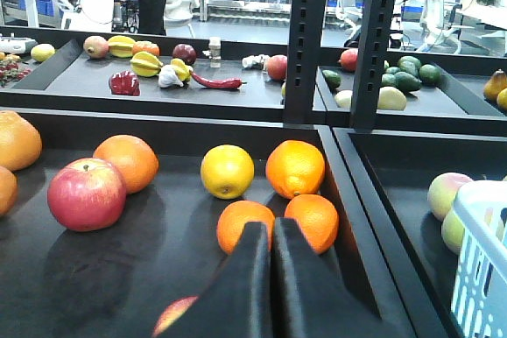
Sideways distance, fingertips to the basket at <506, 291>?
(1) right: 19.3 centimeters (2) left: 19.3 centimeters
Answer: 1
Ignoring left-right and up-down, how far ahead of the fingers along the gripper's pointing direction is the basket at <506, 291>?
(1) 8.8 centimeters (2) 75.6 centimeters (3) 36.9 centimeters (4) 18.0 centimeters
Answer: 4
